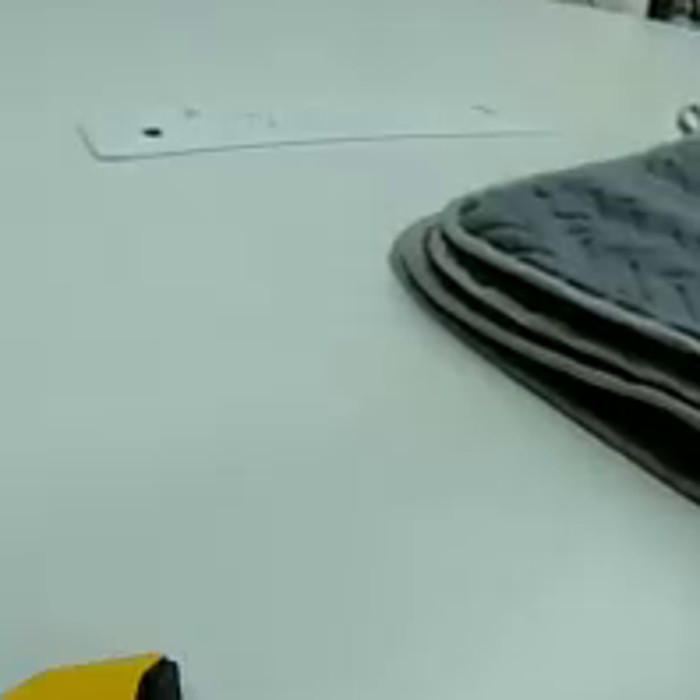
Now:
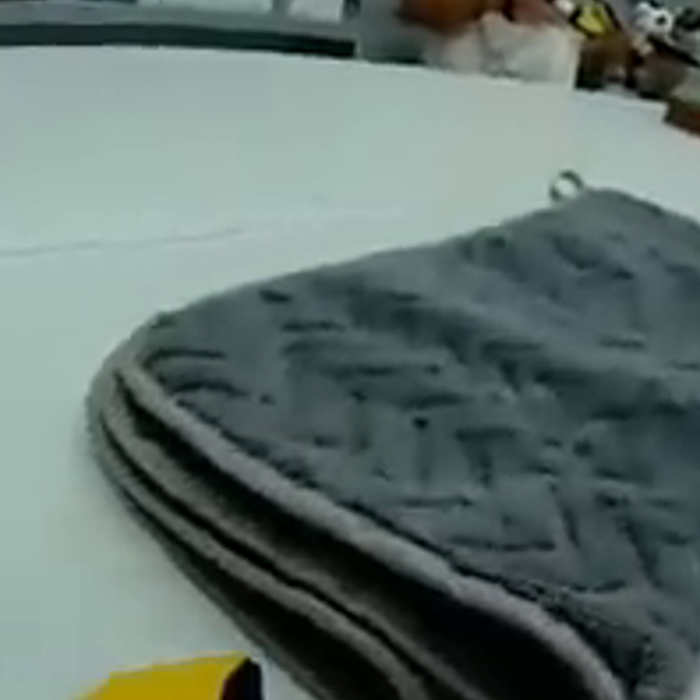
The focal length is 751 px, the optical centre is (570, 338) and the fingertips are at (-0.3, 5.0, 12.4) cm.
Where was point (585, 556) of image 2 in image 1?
out of view
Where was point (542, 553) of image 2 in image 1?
out of view
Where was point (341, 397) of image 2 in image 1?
[623, 267]
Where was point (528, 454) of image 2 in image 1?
out of view
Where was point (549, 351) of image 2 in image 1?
out of view
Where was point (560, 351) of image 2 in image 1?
out of view
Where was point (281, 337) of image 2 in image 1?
[558, 222]
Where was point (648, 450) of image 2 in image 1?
out of view
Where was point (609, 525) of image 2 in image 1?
out of view
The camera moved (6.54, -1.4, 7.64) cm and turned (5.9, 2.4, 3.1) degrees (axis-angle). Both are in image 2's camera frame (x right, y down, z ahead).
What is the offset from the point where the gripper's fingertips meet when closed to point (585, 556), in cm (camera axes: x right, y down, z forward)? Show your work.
Match in image 1: out of view, so can't triangulate
Depth by eye ≈ 15.0 cm
Right of the camera = (x − centre x) × depth ÷ focal length = (585 − 570) × 15.0 ÷ 751 = 0.3 cm
Down from the camera = (y − centre y) × depth ÷ focal length = (556 − 338) × 15.0 ÷ 751 = 4.4 cm
Offset = (right, down, depth) − fingertips = (0.3, 4.4, 15.0) − (-0.3, 5.0, 12.4) = (0.6, -0.6, 2.6) cm
If I closed now, would that point be between the fingertips? no
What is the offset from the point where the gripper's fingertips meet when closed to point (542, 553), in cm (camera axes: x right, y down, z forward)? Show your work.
Match in image 1: out of view, so can't triangulate
Depth by eye ≈ 14.6 cm
Right of the camera = (x − centre x) × depth ÷ focal length = (542 − 570) × 14.6 ÷ 751 = -0.5 cm
Down from the camera = (y − centre y) × depth ÷ focal length = (553 − 338) × 14.6 ÷ 751 = 4.2 cm
Offset = (right, down, depth) − fingertips = (-0.5, 4.2, 14.6) − (-0.3, 5.0, 12.4) = (-0.2, -0.8, 2.2) cm
If I closed now, would that point be between the fingertips? no
